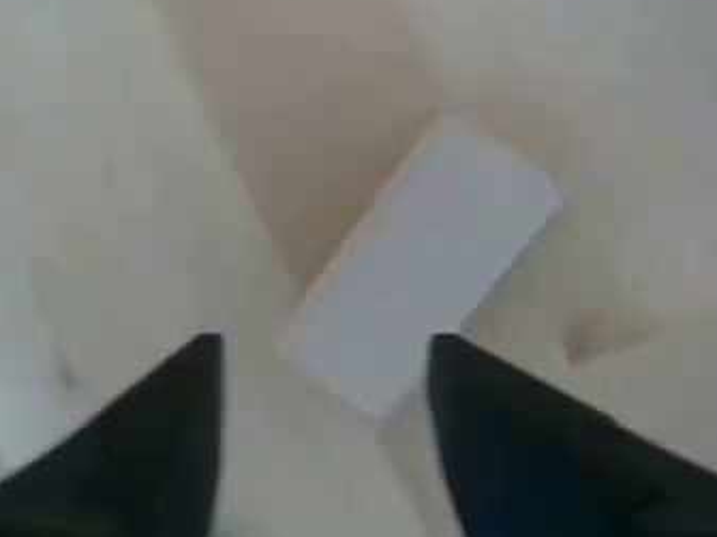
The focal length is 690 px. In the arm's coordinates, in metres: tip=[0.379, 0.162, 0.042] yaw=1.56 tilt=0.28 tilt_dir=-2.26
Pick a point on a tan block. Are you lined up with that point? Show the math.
Tan block: pixel (420, 264)
Where the gripper would land: (364, 292)
Error right in the image: about 0.012 m
Error up in the image: about 0.007 m
Image right, in the arm's axes = (cos(yaw), sin(yaw)) = (cos(1.56), sin(1.56)) = (0.011, 1.000)
Image up, in the arm's axes = (-sin(yaw), cos(yaw)) = (-1.000, 0.011)
Move = error right * image right + error up * image up = 0.012 * (0.011, 1.000) + 0.007 * (-1.000, 0.011) = (-0.007, 0.012) m
New position = tip + move = (0.379, 0.162) + (-0.007, 0.012) = (0.372, 0.174) m
Distance to move = sqrt((-0.007)^2 + 0.012^2) = 0.014 m
Lined up (within 0.02 m)? 0.014 < 0.02, so yes
